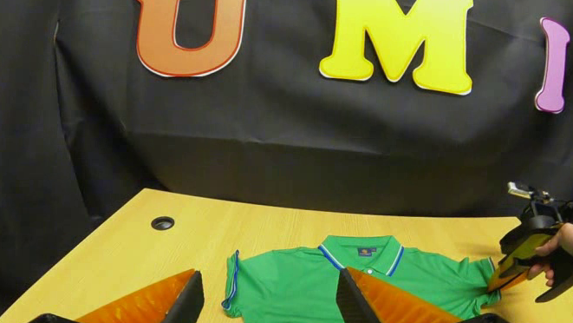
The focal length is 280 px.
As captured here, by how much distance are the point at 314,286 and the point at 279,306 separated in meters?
0.071

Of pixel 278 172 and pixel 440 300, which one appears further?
pixel 278 172

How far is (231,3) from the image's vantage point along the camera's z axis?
0.469 metres

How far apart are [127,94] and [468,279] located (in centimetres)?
82.1

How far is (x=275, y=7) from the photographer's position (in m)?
0.467

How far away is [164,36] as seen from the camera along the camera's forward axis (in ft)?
1.626

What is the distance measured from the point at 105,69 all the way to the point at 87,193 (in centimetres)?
38.3

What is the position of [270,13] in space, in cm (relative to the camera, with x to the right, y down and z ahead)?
(-2.8, -33.0, 47.2)

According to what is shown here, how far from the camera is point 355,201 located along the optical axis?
603mm

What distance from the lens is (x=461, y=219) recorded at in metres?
0.581

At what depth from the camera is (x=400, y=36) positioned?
0.464m

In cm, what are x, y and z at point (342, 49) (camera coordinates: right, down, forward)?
(10.9, -24.4, 48.3)

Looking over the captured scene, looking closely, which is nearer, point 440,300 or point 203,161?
point 440,300

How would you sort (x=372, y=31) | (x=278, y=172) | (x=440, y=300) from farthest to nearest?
(x=278, y=172) → (x=372, y=31) → (x=440, y=300)

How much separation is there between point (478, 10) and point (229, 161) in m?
0.703

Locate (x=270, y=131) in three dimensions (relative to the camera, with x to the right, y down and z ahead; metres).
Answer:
(-0.033, -0.068, 0.548)

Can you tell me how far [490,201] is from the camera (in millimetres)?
565

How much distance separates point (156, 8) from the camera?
474 millimetres

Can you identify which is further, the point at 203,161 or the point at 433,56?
the point at 203,161

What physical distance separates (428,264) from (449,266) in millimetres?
45

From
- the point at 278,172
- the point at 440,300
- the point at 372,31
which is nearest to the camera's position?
the point at 440,300

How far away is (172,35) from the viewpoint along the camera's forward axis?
19.46 inches

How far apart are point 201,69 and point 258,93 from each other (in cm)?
13.4
